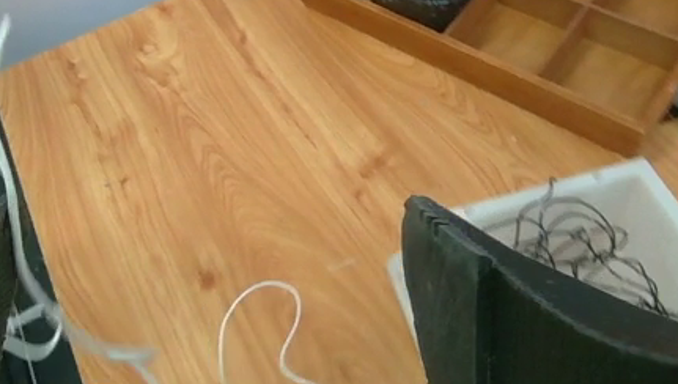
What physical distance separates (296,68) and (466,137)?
0.175 metres

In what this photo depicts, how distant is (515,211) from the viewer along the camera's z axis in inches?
18.41

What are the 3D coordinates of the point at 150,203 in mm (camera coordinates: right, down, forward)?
(-164, 10, 574)

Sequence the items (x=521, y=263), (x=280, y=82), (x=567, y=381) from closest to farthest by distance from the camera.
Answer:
(x=567, y=381) → (x=521, y=263) → (x=280, y=82)

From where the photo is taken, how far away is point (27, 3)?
69.2 cm

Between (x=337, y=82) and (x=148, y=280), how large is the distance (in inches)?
9.94

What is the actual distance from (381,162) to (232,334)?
7.48 inches

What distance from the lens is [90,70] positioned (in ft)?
2.207

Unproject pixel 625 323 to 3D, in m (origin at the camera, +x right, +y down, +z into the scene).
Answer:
(0.033, 0.015, 0.086)

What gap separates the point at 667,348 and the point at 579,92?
0.563 m

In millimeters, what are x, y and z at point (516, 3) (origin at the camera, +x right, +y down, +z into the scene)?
(162, -174, 637)

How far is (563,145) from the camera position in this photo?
0.585 m

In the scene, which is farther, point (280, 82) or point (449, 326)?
point (280, 82)

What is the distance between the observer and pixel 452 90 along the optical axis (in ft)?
2.052

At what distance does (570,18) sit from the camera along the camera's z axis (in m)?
0.612

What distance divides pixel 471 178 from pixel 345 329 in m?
0.165

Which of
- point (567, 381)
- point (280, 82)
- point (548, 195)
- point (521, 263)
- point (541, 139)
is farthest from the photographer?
point (280, 82)

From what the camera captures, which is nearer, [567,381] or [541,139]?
[567,381]

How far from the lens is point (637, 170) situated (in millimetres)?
475

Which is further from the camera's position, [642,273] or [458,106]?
[458,106]

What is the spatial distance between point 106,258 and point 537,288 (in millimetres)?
503

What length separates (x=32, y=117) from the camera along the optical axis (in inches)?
25.20

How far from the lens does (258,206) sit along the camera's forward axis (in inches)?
22.34
